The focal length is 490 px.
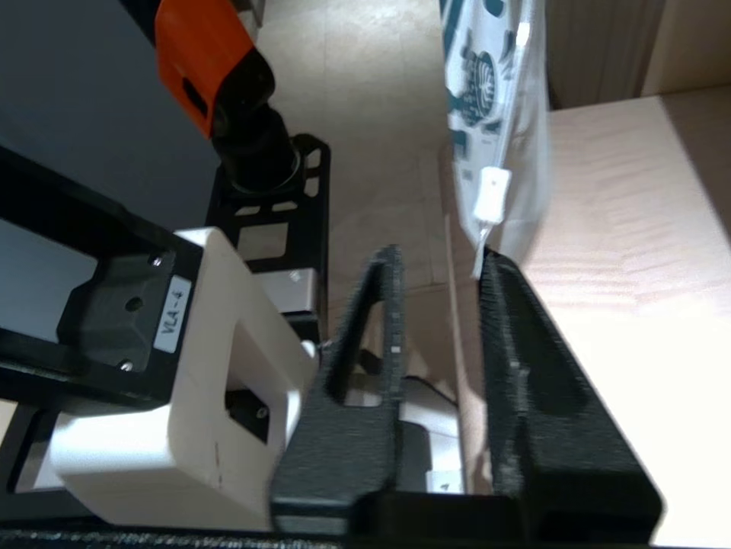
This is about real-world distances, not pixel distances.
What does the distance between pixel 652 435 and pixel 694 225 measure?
169mm

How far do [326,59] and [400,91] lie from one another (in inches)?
16.60

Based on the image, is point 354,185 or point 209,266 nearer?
point 209,266

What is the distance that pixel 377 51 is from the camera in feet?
6.129

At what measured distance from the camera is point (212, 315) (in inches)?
11.06

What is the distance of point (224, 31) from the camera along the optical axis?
0.447 m

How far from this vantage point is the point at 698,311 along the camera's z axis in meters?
0.321

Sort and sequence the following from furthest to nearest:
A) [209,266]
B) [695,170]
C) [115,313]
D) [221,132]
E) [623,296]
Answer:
[221,132] > [695,170] > [623,296] > [209,266] > [115,313]

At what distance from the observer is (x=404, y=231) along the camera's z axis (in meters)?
1.354

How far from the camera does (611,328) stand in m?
0.330

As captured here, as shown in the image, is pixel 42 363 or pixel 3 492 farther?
pixel 3 492

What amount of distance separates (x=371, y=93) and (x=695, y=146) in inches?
57.36

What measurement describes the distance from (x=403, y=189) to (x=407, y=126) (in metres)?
0.268

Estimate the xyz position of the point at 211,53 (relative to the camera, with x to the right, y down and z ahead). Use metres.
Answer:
(-0.138, -0.198, 0.450)

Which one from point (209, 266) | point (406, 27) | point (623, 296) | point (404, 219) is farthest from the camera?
point (406, 27)

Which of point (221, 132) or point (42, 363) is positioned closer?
point (42, 363)

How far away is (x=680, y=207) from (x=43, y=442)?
1.883 feet

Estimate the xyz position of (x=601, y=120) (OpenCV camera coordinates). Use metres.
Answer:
(0.216, -0.142, 0.437)

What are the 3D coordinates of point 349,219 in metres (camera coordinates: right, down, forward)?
(-0.045, -0.161, 1.431)

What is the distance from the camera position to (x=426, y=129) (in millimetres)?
1554

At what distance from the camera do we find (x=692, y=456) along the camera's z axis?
0.907ft

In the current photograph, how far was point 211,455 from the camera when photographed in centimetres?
26.3

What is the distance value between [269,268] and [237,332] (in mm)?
224
